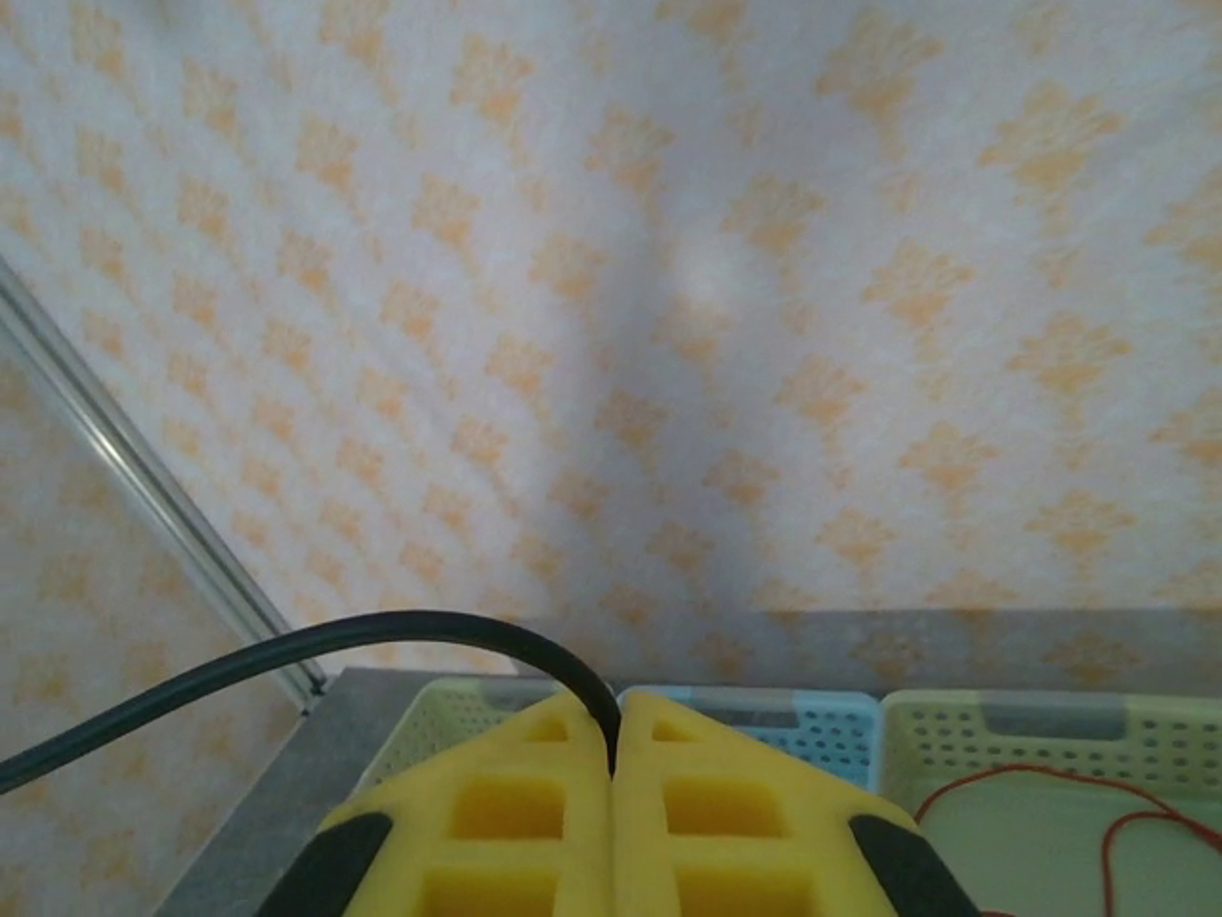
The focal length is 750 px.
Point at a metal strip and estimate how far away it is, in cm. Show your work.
Position in the image: (62, 373)
Endpoints: (110, 471), (147, 442)
Apparent size = sqrt((147 - 110)^2 + (471 - 442)^2) = 47 px
True size: about 4.8 cm
Depth = focal length * true size / apparent size = 750 * 4.8 / 47 = 76.6 cm
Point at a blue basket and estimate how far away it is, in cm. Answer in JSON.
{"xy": [829, 730], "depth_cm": 53.9}
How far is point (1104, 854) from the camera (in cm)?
45.5
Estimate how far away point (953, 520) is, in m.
0.514
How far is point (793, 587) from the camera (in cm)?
59.9
